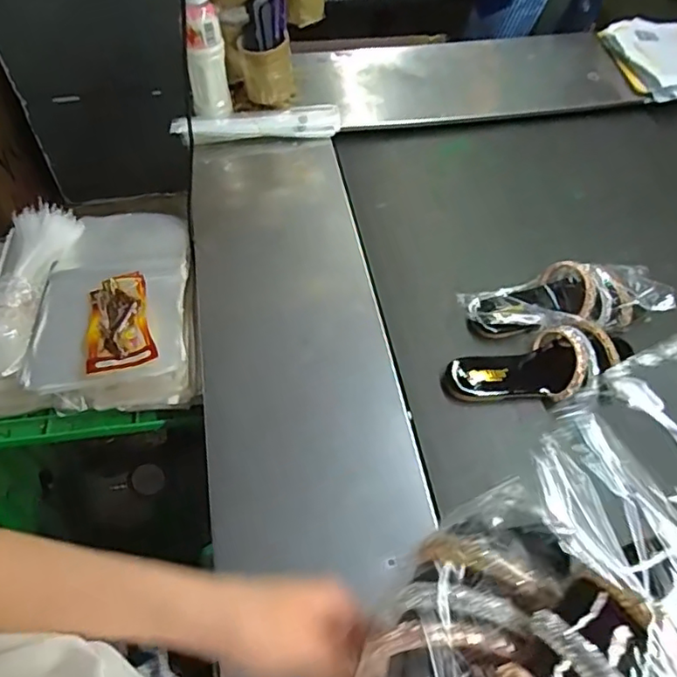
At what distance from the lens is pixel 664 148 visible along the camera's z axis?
1.02m

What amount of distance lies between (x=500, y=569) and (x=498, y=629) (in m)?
0.03

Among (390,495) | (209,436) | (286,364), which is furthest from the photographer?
(286,364)

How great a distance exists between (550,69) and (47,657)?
3.861 feet

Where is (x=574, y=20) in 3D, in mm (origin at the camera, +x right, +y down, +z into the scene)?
(585, -790, 1440)

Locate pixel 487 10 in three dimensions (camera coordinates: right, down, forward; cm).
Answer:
(35.8, -79.3, 139.4)

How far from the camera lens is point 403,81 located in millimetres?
1061

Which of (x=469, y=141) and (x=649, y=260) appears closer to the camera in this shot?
(x=649, y=260)

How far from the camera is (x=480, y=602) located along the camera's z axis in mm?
316

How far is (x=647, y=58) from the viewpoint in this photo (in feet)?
3.50

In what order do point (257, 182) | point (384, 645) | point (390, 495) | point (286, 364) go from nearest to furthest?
point (384, 645) → point (390, 495) → point (286, 364) → point (257, 182)

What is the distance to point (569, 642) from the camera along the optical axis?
28.2 cm

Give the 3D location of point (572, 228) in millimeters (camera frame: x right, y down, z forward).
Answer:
(367, -173, 913)

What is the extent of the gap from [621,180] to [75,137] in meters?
1.52

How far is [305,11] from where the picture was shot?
0.89 m

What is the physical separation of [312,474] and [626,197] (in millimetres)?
695

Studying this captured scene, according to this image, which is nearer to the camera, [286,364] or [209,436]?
[209,436]

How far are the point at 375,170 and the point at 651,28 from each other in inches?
26.21

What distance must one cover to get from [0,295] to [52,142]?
3.765 feet

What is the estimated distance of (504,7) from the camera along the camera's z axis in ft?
4.41

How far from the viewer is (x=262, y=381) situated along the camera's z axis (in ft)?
2.53

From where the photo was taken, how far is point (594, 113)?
1.07 m

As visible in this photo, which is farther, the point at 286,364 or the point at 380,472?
the point at 286,364
